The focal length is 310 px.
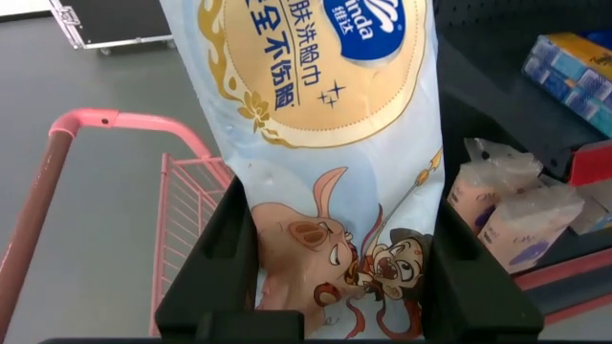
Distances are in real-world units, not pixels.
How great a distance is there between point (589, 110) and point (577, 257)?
508mm

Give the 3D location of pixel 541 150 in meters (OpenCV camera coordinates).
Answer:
(0.287, -0.035, 0.373)

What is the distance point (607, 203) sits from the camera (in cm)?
64.3

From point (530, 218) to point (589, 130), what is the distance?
0.234m

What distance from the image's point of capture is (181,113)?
6.035 ft

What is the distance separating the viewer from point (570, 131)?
1.154 ft

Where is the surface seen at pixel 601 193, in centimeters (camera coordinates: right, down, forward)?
(62.5, 2.8, 64.8)

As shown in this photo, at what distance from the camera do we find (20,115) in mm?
1873

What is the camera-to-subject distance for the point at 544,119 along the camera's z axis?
14.42 inches

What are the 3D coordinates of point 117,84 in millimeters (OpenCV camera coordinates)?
(-1205, -621, 2043)

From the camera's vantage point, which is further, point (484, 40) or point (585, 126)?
point (484, 40)

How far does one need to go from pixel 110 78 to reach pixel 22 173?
2.628 feet

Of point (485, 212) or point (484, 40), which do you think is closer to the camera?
point (484, 40)

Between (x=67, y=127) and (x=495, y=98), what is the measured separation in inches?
25.29

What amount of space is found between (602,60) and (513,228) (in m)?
0.292

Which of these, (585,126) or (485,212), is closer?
(585,126)

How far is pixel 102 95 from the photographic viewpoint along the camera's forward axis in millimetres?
1981

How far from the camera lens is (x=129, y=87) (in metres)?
2.027

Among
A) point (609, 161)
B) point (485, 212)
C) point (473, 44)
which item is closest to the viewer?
point (609, 161)

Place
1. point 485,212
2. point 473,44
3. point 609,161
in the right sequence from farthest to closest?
1. point 485,212
2. point 473,44
3. point 609,161

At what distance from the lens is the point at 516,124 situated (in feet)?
1.296

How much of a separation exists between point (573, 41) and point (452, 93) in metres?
0.155

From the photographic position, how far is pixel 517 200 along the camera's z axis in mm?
560
